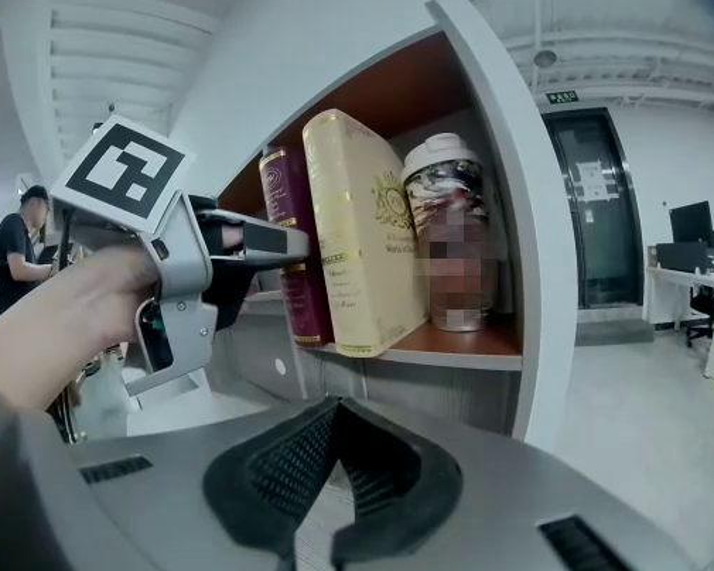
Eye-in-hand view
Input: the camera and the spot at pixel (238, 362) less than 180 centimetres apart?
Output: Yes
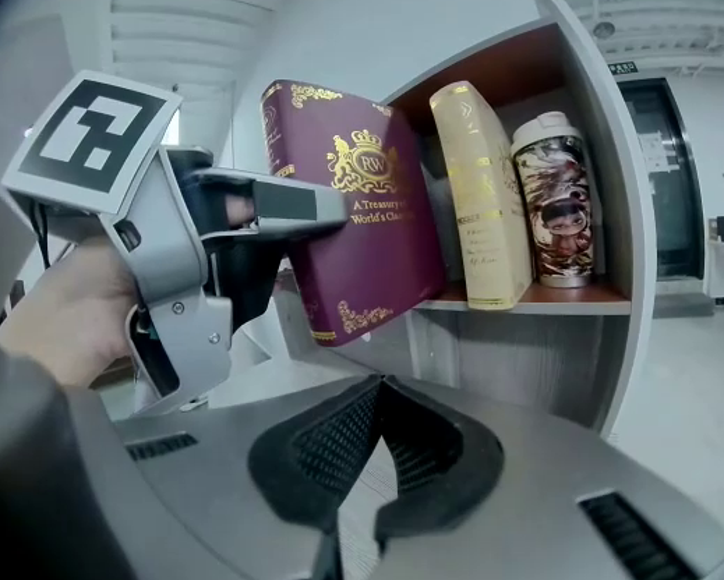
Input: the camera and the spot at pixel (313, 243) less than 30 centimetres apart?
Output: Yes
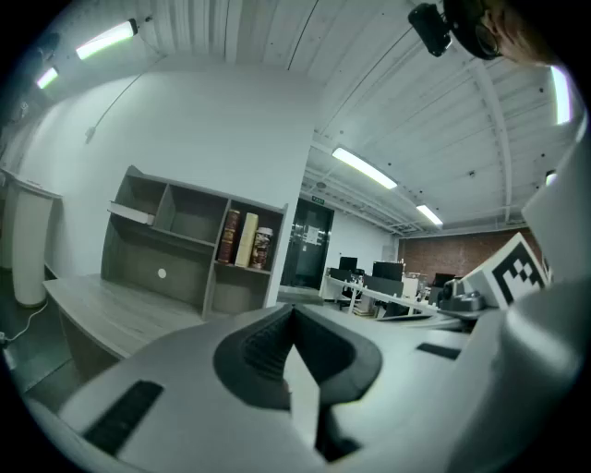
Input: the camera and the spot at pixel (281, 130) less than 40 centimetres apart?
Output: No
